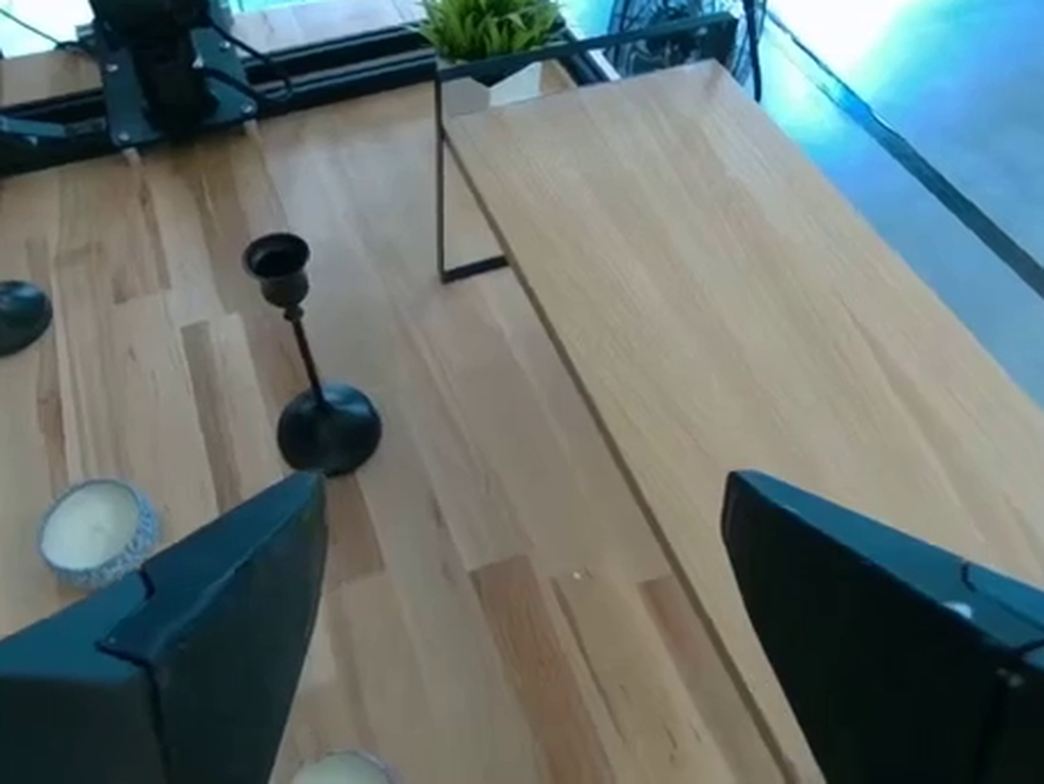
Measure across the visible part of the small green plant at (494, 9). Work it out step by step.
Physical size ≈ 10.7 cm
Endpoints: (424, 9), (557, 9)
Apparent size = 557 − 424 = 133 px
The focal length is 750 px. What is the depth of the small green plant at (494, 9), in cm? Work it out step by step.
Depth = focal length × physical size ÷ apparent size = 750 × 10.7 ÷ 133 = 60.3 cm
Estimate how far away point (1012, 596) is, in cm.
6.7
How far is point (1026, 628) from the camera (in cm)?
6.2
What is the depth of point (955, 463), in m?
0.330
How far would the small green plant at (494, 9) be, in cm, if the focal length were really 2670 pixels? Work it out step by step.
Depth = focal length × physical size ÷ apparent size = 2670 × 10.7 ÷ 133 = 214.8 cm
